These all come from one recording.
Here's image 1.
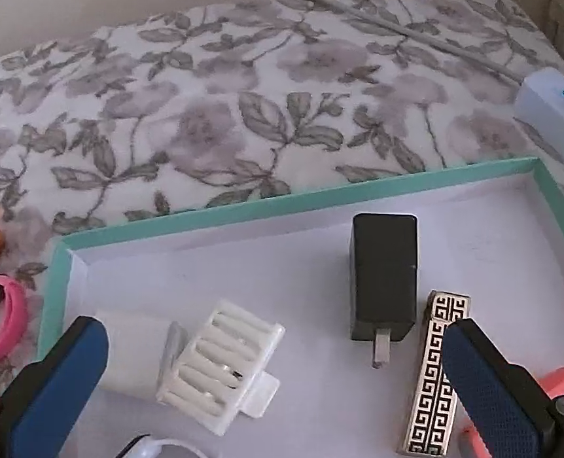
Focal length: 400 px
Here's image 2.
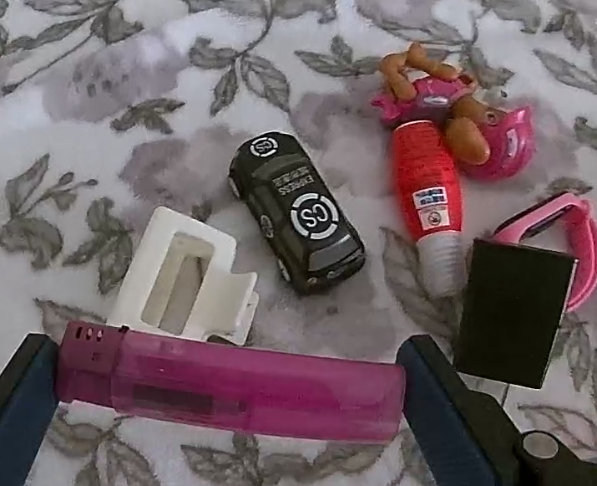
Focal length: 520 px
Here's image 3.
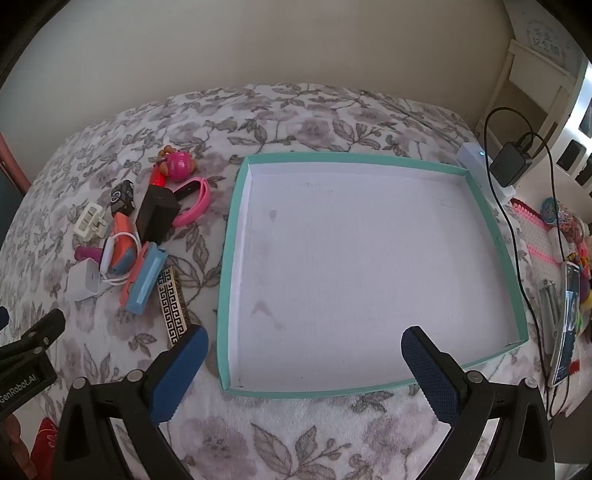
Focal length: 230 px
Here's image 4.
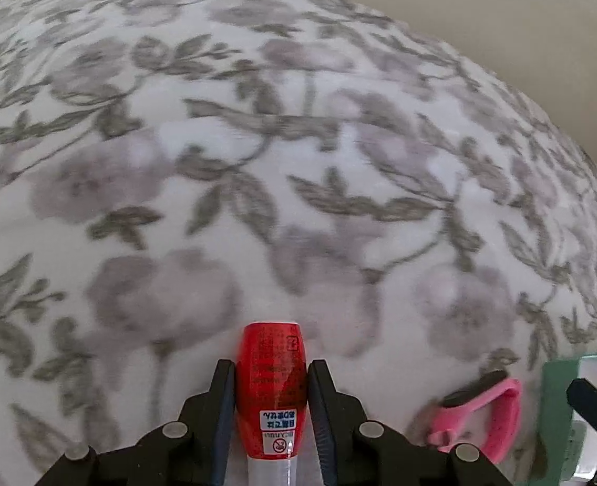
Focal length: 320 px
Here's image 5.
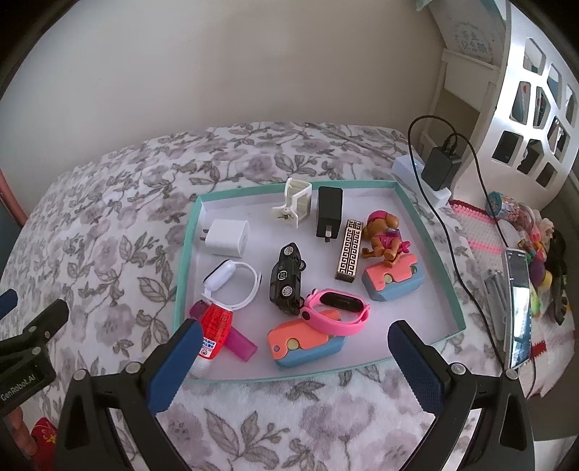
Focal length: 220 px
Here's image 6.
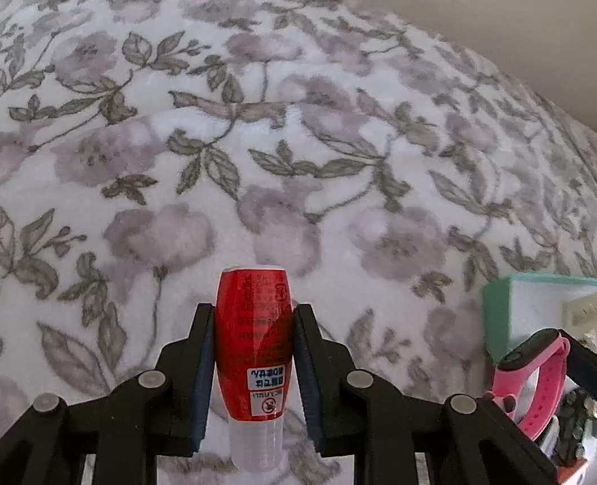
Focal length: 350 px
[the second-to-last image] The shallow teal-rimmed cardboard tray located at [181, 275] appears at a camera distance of 21.1 centimeters.
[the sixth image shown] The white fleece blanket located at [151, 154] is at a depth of 20.6 centimeters.
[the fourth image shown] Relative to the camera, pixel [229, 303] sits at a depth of 13.0 centimeters.
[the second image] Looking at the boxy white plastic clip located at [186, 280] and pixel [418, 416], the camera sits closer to pixel [418, 416].
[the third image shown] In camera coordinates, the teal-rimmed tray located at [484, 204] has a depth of 21.6 centimeters.
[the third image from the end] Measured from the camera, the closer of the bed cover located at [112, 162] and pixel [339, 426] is pixel [339, 426].
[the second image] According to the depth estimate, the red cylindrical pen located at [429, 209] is 20.5 centimeters from the camera.
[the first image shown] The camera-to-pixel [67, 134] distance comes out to 28.6 centimeters.
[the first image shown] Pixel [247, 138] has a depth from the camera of 26.9 centimeters.
